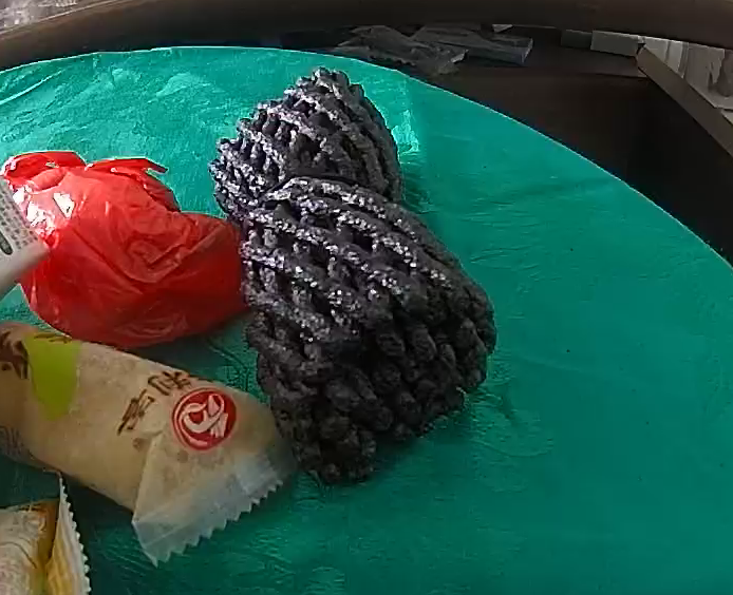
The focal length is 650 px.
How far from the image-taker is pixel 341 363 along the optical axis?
11.3 cm

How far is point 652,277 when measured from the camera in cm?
17.5

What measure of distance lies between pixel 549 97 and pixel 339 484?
28.46 inches

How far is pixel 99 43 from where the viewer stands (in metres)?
0.337

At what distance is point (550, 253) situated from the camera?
18.1 cm

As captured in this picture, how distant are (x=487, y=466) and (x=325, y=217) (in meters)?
0.060

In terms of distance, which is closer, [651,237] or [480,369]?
[480,369]

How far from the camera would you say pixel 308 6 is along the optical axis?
1.141ft

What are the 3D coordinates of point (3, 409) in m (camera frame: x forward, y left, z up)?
(0.120, 0.076, -0.020)

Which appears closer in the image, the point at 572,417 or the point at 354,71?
the point at 572,417

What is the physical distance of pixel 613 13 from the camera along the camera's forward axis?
14.39 inches

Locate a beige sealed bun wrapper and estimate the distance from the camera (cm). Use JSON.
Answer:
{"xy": [124, 418], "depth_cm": 11.3}

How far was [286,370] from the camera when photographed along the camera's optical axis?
0.370 feet

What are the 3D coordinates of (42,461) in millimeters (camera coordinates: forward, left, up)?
(118, 66, -30)

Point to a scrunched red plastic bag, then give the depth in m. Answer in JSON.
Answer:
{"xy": [124, 257], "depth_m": 0.143}

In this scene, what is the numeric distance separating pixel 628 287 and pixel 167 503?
131mm

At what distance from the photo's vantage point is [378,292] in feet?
0.370

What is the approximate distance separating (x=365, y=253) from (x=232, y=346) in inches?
1.99

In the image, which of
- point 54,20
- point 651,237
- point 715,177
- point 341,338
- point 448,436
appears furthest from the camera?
point 715,177
